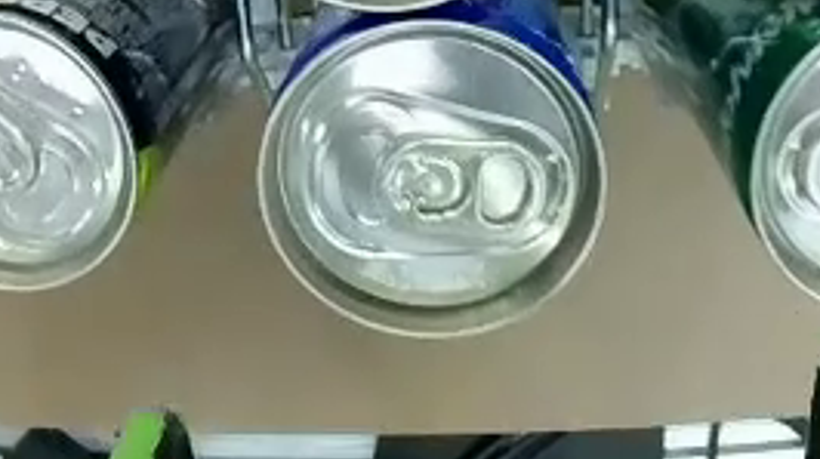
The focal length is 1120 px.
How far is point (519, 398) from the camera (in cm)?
33.9
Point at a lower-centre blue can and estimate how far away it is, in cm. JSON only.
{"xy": [433, 161], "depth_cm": 16.2}
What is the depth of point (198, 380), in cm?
34.2
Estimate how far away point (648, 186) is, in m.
0.315
